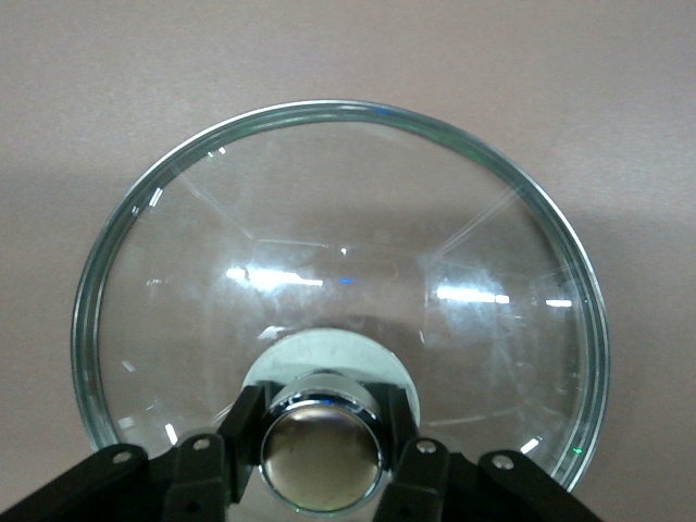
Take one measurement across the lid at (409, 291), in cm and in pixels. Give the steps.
Real span ≈ 22.2 cm
Opposite edges: (86, 266), (602, 306)
Span in the image = √((602 - 86)² + (306 - 266)²) = 518 px
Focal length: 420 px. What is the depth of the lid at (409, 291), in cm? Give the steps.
Depth = focal length × real span / span in the image = 420 × 22.2 / 518 = 18.0 cm
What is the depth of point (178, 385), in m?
0.195
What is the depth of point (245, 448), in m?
0.132
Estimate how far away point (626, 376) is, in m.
0.195
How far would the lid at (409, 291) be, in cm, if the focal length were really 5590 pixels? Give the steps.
Depth = focal length × real span / span in the image = 5590 × 22.2 / 518 = 239.6 cm
